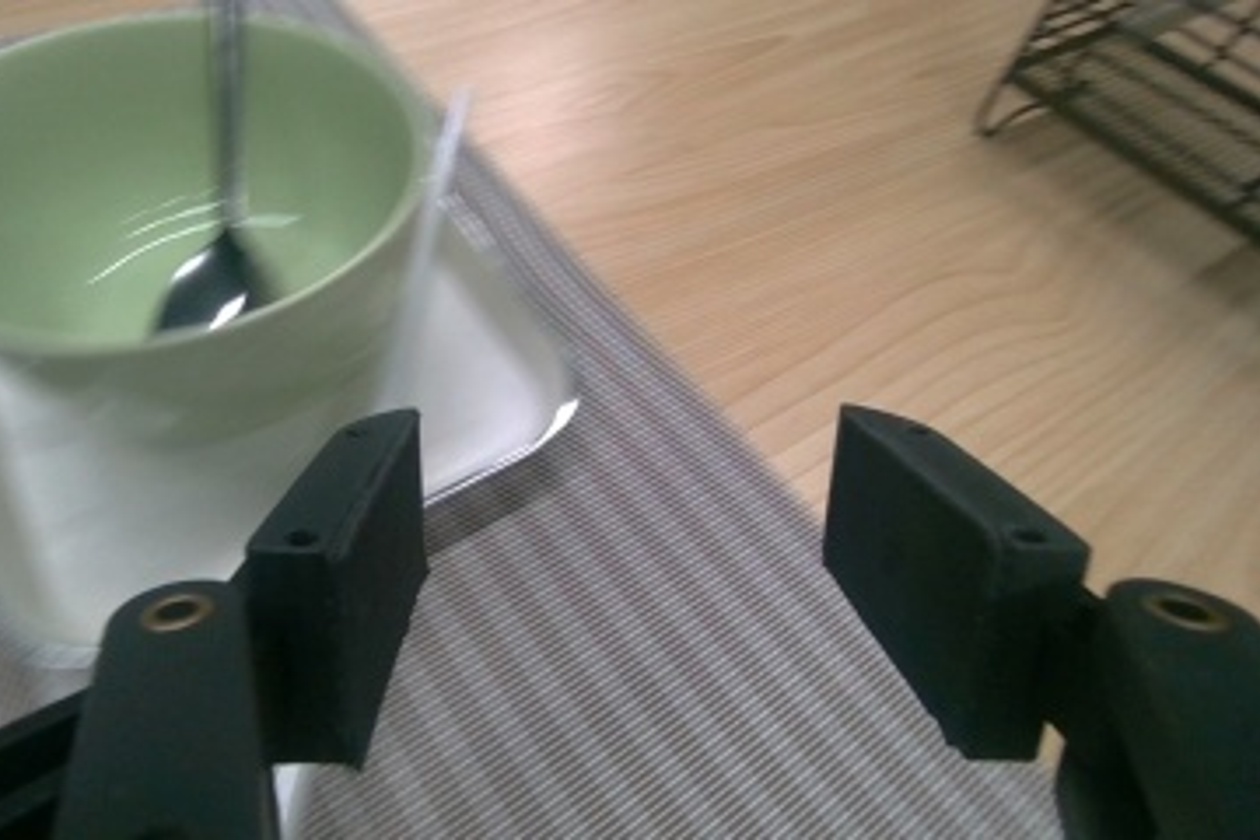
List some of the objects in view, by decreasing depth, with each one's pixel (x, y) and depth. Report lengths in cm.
white stick: [421, 253]; 25.4 cm
metal spoon: [218, 285]; 20.1 cm

